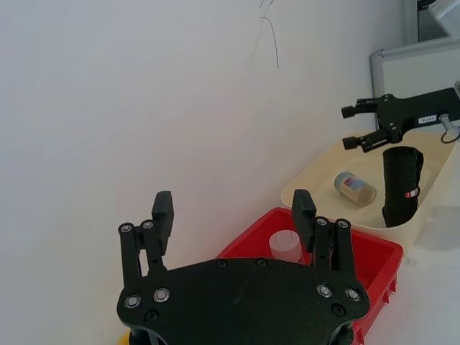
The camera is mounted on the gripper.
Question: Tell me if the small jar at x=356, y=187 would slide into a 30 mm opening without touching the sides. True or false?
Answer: False.

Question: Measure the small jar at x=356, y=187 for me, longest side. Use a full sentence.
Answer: At full length, the small jar at x=356, y=187 measures close to 92 mm.

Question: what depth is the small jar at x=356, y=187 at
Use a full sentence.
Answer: The depth of the small jar at x=356, y=187 is 586 mm.

